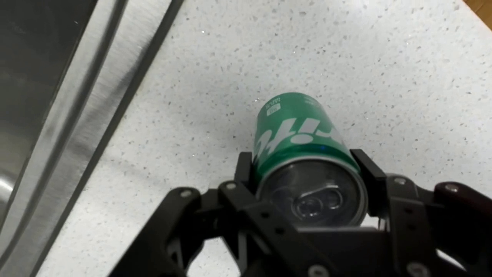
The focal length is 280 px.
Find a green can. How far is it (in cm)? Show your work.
Pixel: (308, 179)
Edge pixels: (253, 163), (351, 156)
Size in the image = sqrt((351 - 253)**2 + (163 - 156)**2) = 98 px
Actual size ~ 4.7 cm
Depth = focal length * actual size / size in the image = 280 * 4.7 / 98 = 13.4 cm
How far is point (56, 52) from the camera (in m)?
0.339
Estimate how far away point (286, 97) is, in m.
0.190
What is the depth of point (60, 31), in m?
0.328
